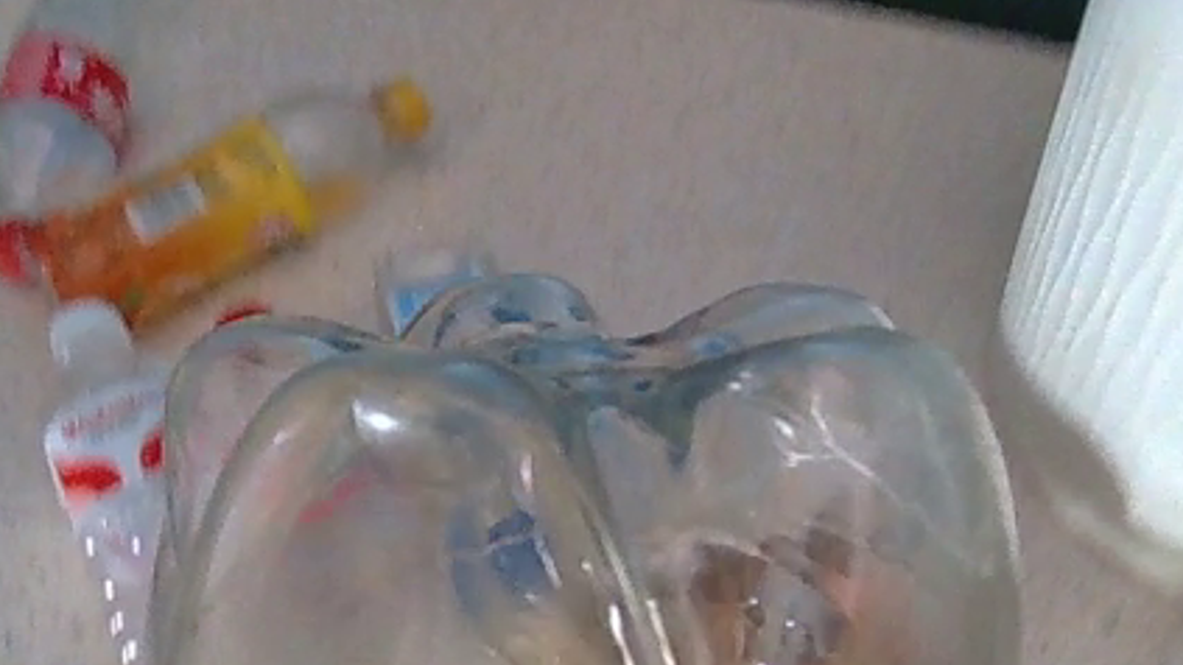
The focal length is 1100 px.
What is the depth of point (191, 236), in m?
0.504
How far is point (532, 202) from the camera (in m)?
0.566
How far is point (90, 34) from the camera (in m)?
0.610
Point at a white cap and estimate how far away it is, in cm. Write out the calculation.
Pixel: (88, 333)
Edges: (92, 300), (92, 370)
Apparent span = 370 - 300 = 70 px
Real span: about 3.1 cm
Distance from the camera = focal length * real span / apparent span = 1100 * 3.1 / 70 = 48.7 cm
